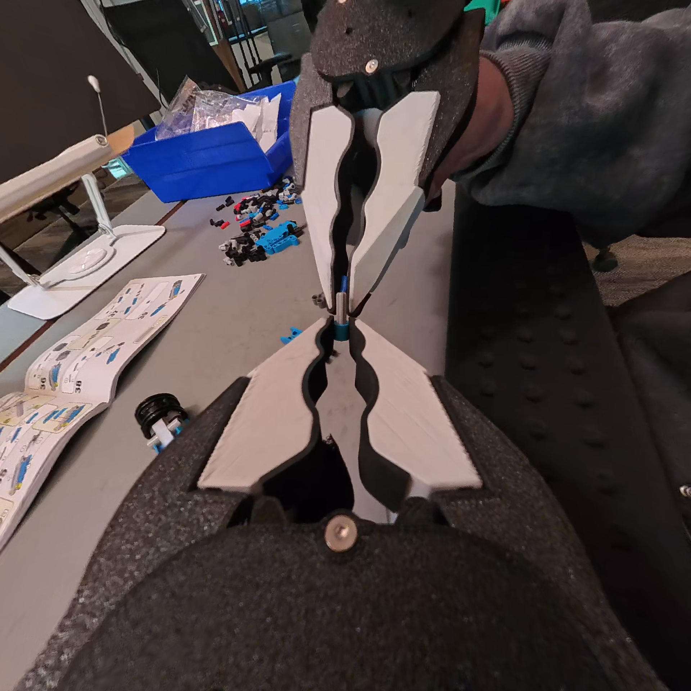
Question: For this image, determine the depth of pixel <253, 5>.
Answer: 162 inches

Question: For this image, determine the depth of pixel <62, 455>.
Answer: 10 inches

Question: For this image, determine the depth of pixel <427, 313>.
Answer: 10 inches

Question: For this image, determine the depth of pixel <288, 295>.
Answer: 12 inches

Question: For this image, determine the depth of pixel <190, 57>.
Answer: 53 inches

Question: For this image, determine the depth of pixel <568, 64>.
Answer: 7 inches

